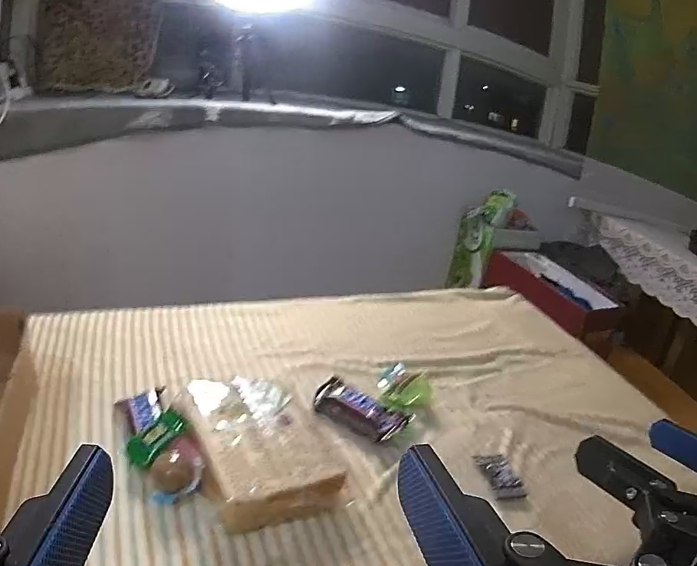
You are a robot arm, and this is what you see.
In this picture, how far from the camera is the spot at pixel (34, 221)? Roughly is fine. Roughly 28 inches.
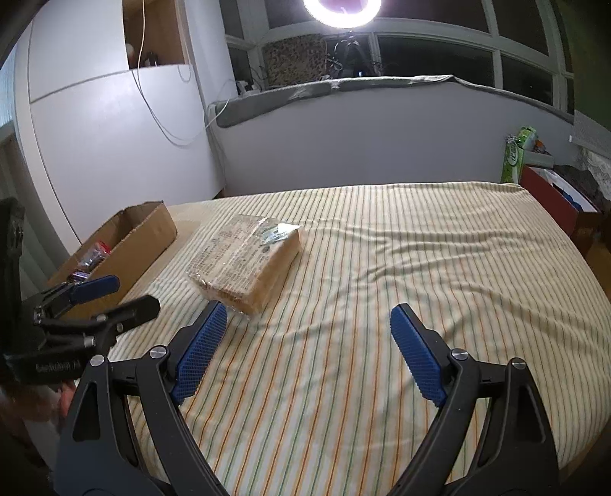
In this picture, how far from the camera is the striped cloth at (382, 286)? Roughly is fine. Roughly 8 inches.
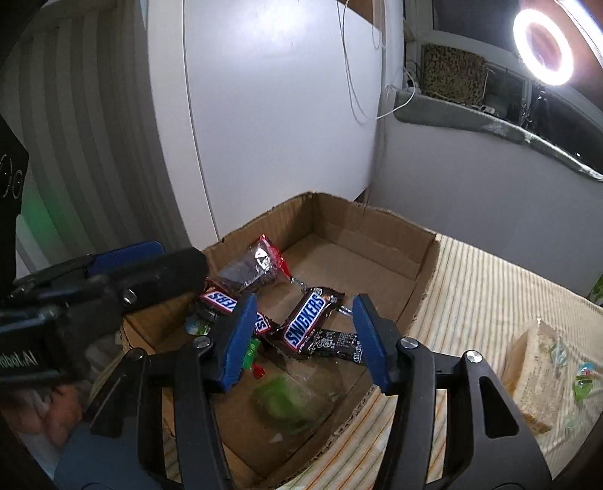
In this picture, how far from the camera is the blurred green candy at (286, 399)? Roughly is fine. Roughly 5 inches.
